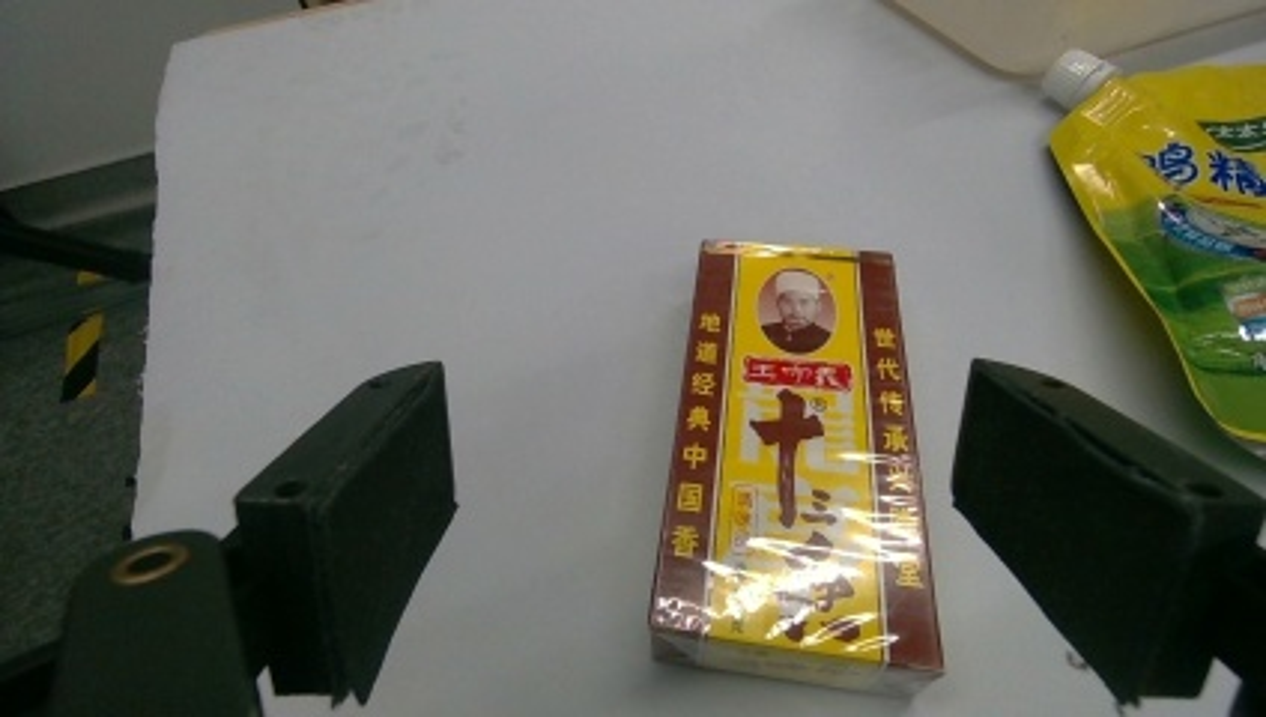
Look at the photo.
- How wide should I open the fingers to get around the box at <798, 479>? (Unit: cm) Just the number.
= 5.8
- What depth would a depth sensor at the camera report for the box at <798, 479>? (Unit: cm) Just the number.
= 15.1
